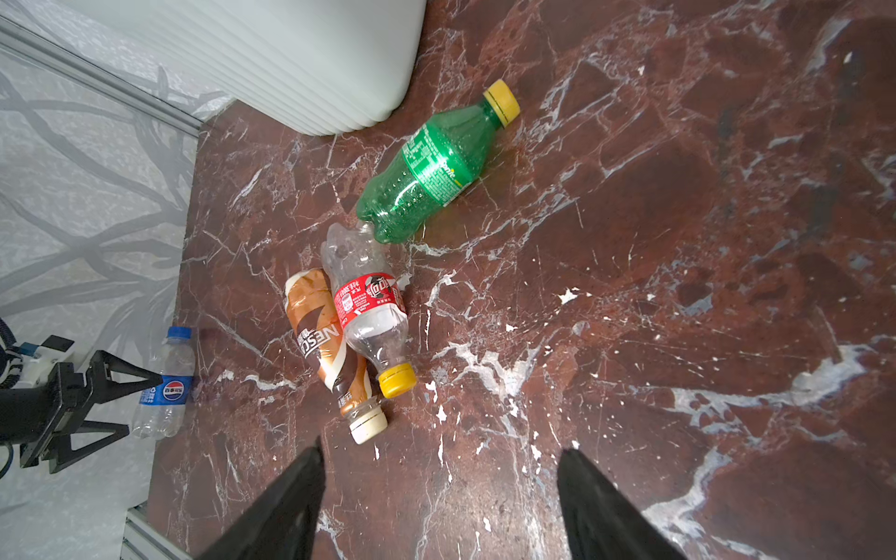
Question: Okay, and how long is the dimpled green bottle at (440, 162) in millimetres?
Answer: 152

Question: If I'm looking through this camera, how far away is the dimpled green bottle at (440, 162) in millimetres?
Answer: 251

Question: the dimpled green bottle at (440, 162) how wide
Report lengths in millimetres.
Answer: 58

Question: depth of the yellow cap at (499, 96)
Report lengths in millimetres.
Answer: 244

